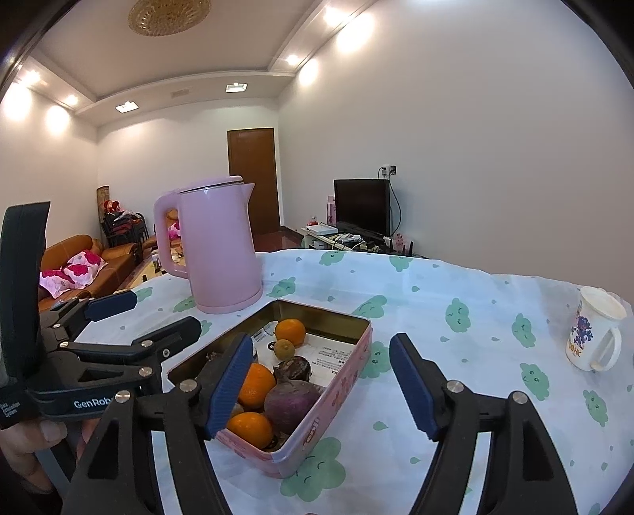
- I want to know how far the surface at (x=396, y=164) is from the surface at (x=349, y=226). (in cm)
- Estimated: 73.7 cm.
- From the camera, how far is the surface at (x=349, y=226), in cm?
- 219.8 cm from the camera.
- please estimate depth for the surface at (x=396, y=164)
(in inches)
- Around 65.6 in.
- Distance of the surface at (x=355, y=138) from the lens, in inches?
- Maybe 79.4 in.
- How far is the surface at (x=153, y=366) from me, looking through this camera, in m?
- 0.093 m.
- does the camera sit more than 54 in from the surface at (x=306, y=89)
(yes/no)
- Yes.
